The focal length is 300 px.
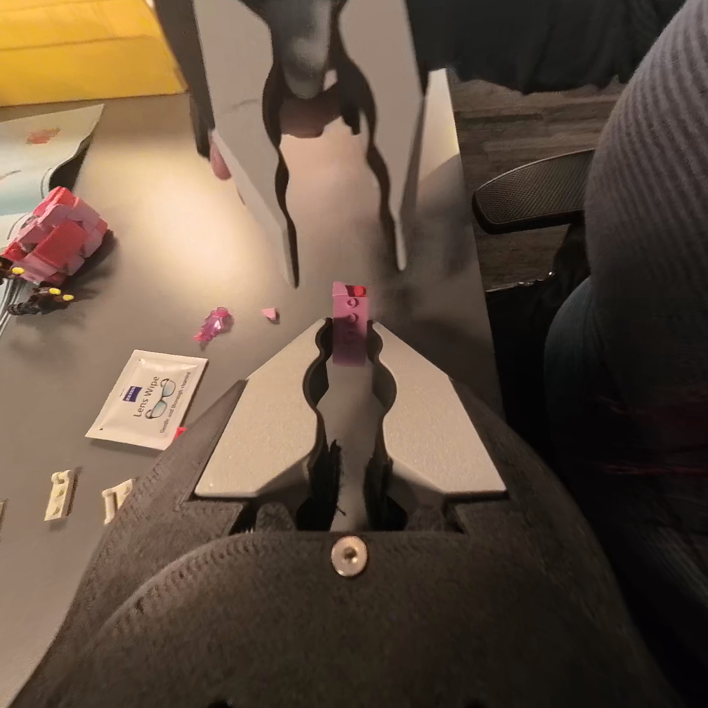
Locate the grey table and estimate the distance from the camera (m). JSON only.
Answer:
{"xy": [153, 237], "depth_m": 0.236}

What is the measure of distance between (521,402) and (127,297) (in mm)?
312

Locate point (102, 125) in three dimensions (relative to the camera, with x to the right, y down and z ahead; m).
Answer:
(-0.272, -0.247, 0.322)

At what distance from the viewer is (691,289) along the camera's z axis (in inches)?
4.20

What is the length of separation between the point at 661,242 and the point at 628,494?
13.1 cm

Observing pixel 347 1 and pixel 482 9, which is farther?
pixel 482 9

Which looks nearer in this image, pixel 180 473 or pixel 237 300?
pixel 180 473

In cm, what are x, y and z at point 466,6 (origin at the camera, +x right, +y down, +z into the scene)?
(6.6, -20.5, 17.5)

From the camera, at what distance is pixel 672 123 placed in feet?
0.35

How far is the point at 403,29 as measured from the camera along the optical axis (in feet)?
0.36

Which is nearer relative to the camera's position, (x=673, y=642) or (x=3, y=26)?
(x=673, y=642)

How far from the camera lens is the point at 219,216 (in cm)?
24.1

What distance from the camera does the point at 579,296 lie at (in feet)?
0.78

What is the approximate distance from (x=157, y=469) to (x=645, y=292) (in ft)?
0.61

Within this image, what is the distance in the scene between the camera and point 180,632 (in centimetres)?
4.2

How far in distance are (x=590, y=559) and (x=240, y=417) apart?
0.267ft

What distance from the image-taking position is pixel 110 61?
0.31 meters

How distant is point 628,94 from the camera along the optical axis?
134 millimetres
